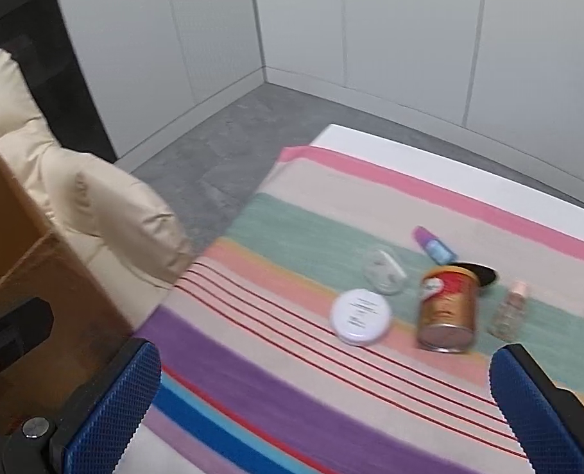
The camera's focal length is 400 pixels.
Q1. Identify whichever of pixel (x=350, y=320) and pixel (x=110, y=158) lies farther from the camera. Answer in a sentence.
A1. Comparing how far pixel (x=350, y=320) and pixel (x=110, y=158) are from the camera, the farther is pixel (x=110, y=158).

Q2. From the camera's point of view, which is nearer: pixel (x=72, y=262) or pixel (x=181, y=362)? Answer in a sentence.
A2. Pixel (x=72, y=262) and pixel (x=181, y=362) differ in depth, and the closer of them is pixel (x=72, y=262).

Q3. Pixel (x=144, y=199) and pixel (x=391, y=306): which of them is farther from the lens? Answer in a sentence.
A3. Of the two, pixel (x=144, y=199) and pixel (x=391, y=306), the farther is pixel (x=144, y=199).

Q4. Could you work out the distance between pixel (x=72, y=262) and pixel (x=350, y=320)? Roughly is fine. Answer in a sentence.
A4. The straight-line distance between pixel (x=72, y=262) and pixel (x=350, y=320) is 10 inches.

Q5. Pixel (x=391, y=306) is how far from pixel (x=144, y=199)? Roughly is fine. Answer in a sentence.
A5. Going straight from pixel (x=144, y=199) to pixel (x=391, y=306) covers 12 inches.

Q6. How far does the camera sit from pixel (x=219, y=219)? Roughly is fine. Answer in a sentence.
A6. The scene depth at pixel (x=219, y=219) is 45 inches.

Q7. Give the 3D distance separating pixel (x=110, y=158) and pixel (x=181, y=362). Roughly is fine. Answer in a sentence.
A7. Taking depth into account, pixel (x=110, y=158) and pixel (x=181, y=362) are 43 inches apart.

